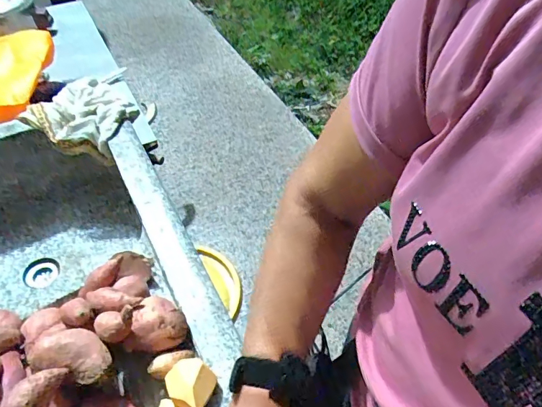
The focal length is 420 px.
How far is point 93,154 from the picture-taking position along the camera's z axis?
2.854ft

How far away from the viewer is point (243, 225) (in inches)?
64.06

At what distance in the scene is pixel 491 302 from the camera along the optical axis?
19.6 centimetres

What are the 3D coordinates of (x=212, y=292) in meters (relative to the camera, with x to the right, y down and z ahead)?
(-0.088, 0.134, 0.637)

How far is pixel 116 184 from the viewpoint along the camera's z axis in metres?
0.930

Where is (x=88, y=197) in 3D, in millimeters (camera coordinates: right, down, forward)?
(-404, -13, 936)

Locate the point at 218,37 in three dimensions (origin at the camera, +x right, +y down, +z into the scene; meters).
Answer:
(-0.300, -0.950, 2.365)

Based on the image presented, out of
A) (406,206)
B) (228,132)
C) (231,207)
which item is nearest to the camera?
(406,206)

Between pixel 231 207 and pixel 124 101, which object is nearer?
pixel 124 101

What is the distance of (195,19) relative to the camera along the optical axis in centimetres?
242.5

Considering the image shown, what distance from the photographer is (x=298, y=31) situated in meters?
2.753

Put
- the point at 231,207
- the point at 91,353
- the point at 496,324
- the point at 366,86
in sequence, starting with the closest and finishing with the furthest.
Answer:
the point at 496,324 < the point at 366,86 < the point at 91,353 < the point at 231,207

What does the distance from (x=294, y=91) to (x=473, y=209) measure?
2426mm

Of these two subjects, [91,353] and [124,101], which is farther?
[124,101]

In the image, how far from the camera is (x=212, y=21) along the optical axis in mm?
2633

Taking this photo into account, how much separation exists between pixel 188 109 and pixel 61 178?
1208mm

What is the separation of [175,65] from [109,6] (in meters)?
0.395

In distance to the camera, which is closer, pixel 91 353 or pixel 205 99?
pixel 91 353

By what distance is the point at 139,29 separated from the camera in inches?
85.07

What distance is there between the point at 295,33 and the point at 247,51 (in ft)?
1.419

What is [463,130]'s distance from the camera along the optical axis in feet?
0.652

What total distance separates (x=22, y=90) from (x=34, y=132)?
25.9cm

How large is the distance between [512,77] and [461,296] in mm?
107
